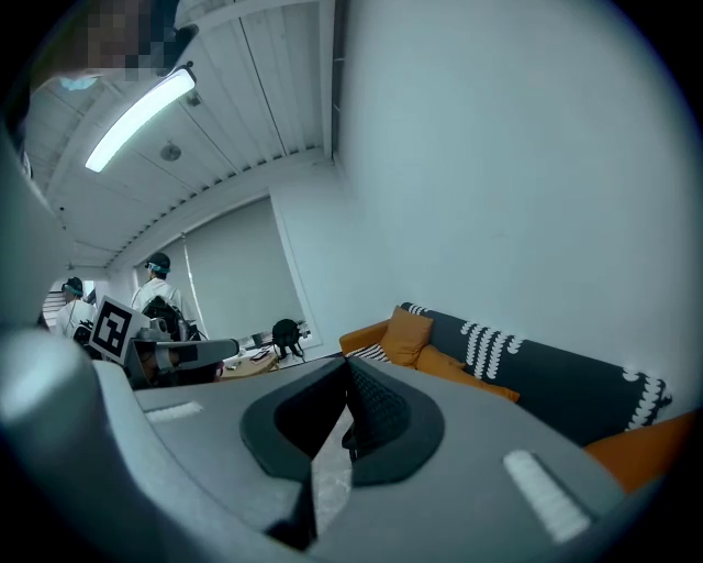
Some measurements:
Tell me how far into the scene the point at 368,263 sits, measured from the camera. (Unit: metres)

2.145 metres.

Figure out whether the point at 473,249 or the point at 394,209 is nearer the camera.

The point at 473,249, by the look of it.

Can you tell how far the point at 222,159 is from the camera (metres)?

Roughly 1.585 metres from the viewpoint.

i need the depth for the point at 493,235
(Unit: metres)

The depth is 0.481 metres.

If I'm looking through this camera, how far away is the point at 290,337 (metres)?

Maybe 2.121 metres.

